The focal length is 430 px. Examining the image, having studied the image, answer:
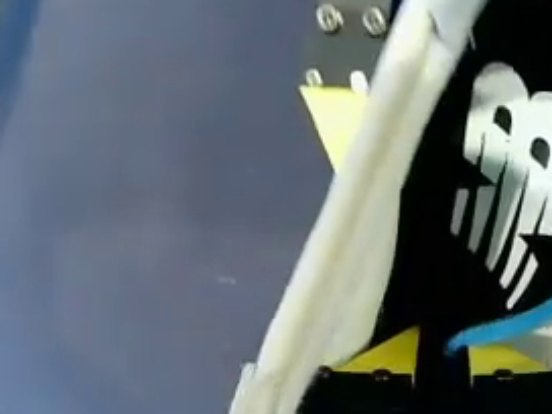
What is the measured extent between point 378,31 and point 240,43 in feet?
0.30

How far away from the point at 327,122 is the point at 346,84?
10 mm

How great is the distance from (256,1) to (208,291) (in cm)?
12.1

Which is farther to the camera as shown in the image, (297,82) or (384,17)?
(297,82)

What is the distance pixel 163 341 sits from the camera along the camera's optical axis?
0.18 m

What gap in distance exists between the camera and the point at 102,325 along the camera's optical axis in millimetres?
195

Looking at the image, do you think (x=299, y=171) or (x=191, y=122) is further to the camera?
(x=191, y=122)

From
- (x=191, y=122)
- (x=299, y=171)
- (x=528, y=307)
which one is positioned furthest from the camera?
(x=191, y=122)

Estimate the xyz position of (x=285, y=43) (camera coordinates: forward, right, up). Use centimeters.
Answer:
(16.4, 0.1, 6.4)

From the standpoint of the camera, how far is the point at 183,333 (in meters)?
0.17

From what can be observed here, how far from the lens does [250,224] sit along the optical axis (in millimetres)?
164

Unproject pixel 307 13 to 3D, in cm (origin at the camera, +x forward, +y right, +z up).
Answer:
(16.1, 0.9, 7.7)

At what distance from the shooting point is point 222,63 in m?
0.17

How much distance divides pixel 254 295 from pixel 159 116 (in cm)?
8.7

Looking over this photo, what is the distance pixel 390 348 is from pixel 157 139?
0.441 feet

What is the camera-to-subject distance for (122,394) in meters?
0.19

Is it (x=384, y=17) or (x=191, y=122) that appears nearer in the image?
(x=384, y=17)

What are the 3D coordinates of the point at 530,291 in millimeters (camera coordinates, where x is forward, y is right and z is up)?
(87, 59, -22)

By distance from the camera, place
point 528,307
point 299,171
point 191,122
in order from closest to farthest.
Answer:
point 528,307, point 299,171, point 191,122

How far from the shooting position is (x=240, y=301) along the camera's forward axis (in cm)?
16.5

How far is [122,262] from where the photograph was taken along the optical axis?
190 millimetres

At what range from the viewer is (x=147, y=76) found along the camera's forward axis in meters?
0.19
